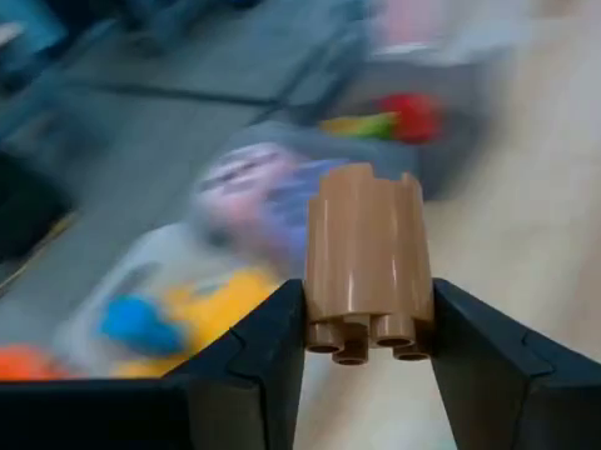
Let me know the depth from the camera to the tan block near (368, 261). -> 9 cm
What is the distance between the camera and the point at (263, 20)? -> 319 cm
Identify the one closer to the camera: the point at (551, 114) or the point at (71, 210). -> the point at (551, 114)
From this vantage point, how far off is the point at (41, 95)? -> 270 cm
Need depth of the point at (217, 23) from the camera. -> 358 cm
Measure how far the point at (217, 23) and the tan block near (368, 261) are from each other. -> 397 cm
